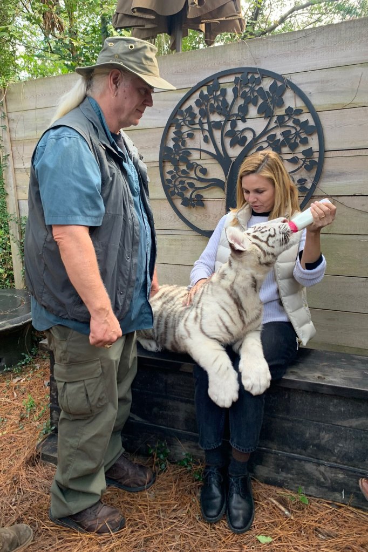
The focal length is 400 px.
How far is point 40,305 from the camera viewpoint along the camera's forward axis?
213 centimetres

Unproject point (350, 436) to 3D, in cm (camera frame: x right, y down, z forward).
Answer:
(97, 94, 237)

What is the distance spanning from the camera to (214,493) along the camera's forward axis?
2.33 meters

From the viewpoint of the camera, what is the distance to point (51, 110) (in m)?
4.44

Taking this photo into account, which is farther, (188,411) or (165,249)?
(165,249)

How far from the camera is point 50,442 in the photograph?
2.96 m

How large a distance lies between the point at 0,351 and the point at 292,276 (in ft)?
10.0

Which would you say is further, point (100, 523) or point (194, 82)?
point (194, 82)

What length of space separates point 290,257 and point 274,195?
43 cm

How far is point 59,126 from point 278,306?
5.68 ft

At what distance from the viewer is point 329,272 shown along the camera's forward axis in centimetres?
321

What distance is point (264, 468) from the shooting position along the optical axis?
102 inches

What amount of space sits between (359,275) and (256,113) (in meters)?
1.51

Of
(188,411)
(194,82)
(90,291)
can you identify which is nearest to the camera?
(90,291)

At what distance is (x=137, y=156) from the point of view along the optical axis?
8.36ft

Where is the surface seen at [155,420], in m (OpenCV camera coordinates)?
(-0.20, 1.02, 2.87)

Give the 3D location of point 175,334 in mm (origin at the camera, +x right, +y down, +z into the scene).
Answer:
(-57, 399, 2750)

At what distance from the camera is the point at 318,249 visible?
2480 mm

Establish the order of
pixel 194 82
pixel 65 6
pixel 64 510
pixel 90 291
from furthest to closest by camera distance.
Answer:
pixel 65 6, pixel 194 82, pixel 64 510, pixel 90 291

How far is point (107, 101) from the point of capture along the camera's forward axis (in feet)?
6.81

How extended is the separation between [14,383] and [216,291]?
8.43ft

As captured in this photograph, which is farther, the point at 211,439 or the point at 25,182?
the point at 25,182

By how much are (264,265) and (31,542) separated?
201cm
